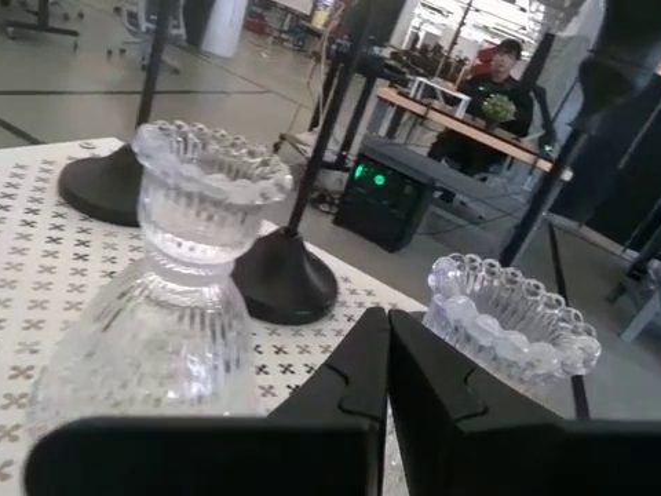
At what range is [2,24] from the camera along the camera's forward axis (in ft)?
12.140

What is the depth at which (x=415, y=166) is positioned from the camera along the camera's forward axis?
9.010 feet

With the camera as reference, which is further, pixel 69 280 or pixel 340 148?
pixel 340 148

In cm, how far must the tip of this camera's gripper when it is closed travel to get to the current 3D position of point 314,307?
11.0

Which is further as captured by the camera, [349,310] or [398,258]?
[398,258]

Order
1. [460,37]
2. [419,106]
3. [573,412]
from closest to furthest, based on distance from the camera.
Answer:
[573,412] → [419,106] → [460,37]

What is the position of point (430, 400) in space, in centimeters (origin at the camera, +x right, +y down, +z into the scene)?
(1.5, 2.3, 6.8)

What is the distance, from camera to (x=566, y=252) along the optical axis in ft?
12.750

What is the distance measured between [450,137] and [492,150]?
1.061ft

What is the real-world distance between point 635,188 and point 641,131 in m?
0.518

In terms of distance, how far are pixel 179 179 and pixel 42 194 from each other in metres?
0.172

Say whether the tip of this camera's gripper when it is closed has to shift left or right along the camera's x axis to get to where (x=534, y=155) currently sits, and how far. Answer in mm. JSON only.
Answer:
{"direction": "right", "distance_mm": 1167}

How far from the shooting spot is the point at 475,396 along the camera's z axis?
0.064 metres

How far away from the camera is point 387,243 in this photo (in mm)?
2743

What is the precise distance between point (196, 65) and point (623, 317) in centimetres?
438.0

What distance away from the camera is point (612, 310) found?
3.067 meters

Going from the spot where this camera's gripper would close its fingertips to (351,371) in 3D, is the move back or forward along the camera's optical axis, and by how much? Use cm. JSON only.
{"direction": "back", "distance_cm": 3.7}

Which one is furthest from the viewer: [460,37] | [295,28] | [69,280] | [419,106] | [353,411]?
[295,28]

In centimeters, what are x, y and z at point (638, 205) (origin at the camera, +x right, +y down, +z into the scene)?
(291.8, -39.6, 413.6)

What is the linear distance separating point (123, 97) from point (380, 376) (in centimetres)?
390.7

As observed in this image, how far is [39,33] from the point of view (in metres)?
3.832

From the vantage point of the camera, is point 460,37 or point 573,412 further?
point 460,37

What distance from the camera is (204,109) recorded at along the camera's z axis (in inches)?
142.69

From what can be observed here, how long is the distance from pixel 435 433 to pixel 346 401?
0.049ft

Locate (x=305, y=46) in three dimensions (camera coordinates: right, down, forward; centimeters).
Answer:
(-25.7, -207.6, 464.8)

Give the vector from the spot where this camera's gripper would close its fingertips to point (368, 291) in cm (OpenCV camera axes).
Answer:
(0.8, 0.6, 15.4)

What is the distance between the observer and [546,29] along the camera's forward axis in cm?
353.8
